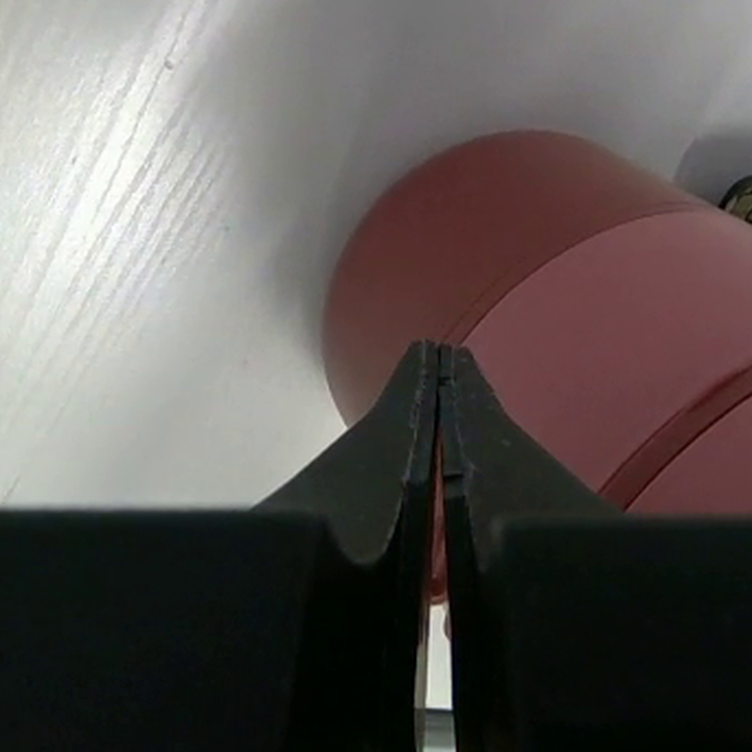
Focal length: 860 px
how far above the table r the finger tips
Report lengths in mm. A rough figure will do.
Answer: 152
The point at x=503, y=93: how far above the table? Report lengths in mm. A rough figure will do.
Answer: 0
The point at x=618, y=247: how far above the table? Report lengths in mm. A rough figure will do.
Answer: 100
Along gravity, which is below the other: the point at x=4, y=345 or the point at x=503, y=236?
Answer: point at x=4, y=345
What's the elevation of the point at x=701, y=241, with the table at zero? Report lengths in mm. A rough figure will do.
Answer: 110
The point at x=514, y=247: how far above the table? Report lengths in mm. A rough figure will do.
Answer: 75
